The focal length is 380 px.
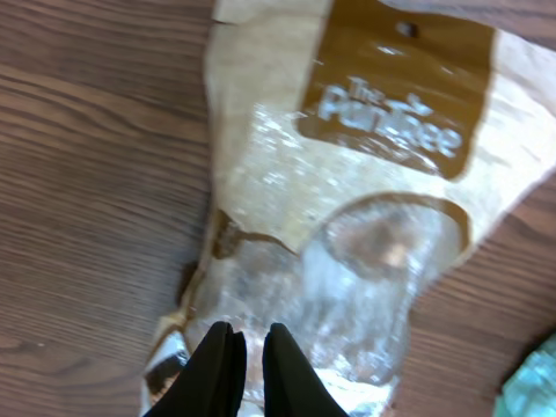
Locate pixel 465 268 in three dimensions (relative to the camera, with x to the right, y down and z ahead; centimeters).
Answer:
(9.7, 3.1, 20.4)

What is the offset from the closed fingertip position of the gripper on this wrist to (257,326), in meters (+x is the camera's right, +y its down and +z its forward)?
(-0.001, 0.022, 0.085)

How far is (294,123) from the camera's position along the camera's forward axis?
0.489 ft

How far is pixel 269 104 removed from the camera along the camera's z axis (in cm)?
14.8

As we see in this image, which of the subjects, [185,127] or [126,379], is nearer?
[185,127]

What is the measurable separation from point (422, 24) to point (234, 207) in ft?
0.348

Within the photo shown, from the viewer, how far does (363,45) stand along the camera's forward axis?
0.148m

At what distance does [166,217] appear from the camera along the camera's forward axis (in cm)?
19.2

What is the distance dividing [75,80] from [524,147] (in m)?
0.196

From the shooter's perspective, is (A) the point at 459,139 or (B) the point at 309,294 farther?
(B) the point at 309,294

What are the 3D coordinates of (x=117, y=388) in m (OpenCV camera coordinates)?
(-0.104, 0.116, 0.233)

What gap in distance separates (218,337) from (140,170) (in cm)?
12.5

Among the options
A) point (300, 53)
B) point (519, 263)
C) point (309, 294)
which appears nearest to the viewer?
point (300, 53)

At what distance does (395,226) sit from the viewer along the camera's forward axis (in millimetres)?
161

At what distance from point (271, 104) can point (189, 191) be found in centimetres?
6.6

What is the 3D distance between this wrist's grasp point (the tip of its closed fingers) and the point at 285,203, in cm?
7.5

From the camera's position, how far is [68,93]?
169mm

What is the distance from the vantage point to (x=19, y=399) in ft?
0.776

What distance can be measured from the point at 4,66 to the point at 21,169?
0.050m

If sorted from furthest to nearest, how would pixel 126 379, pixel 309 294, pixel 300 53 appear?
1. pixel 126 379
2. pixel 309 294
3. pixel 300 53

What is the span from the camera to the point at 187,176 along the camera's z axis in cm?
18.4

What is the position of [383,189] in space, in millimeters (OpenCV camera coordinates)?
(42, -8, 156)

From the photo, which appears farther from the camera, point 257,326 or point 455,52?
point 257,326

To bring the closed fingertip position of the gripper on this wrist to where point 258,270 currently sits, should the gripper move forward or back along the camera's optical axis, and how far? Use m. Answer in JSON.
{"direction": "forward", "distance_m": 0.075}

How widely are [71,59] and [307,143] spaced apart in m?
0.115

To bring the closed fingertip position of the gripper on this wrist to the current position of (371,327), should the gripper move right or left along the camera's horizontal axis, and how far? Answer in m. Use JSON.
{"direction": "right", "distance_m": 0.051}

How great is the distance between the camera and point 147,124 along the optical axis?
17.5 centimetres
